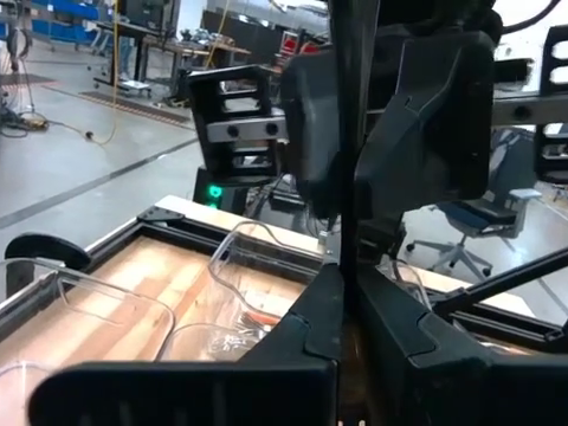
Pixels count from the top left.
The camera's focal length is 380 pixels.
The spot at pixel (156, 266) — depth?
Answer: 0.574 meters.
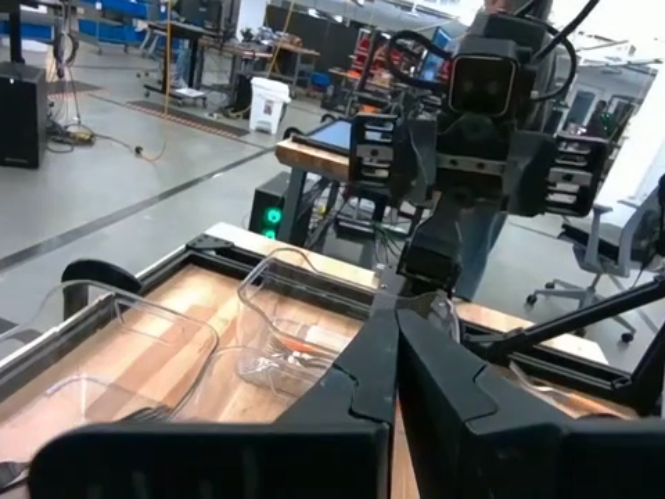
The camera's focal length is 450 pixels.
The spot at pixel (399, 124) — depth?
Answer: 0.324 meters.
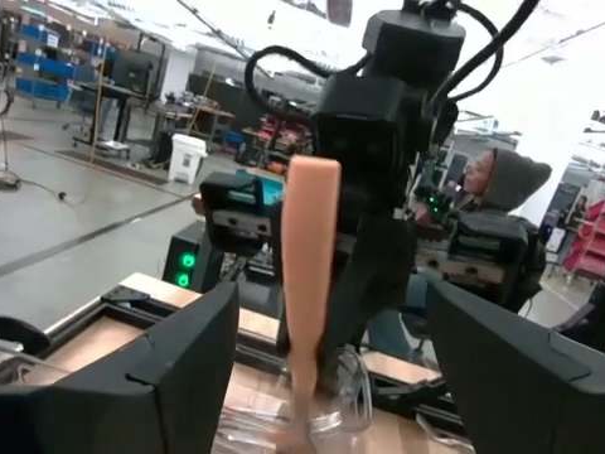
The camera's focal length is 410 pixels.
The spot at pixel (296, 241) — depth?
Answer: 0.160 meters.
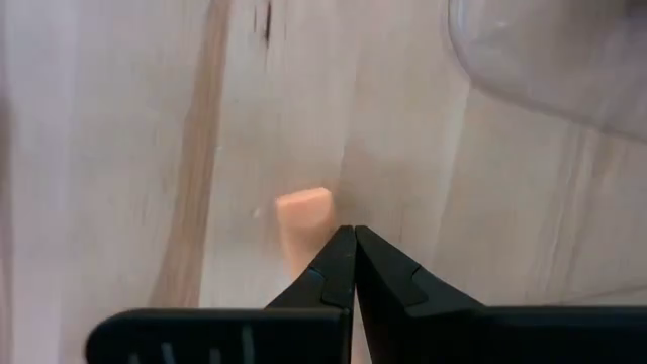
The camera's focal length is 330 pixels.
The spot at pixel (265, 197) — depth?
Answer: 0.112 meters.
